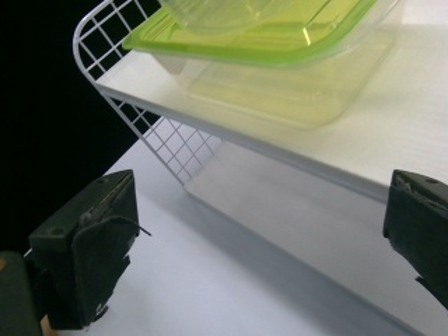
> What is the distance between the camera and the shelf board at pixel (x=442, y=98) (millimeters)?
131 mm
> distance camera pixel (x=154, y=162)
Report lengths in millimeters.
530 mm
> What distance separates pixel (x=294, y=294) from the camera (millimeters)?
301 mm
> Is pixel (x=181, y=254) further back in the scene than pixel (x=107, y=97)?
Yes
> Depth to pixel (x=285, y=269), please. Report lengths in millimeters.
321 mm
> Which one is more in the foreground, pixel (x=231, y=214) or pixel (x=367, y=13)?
Pixel (x=367, y=13)
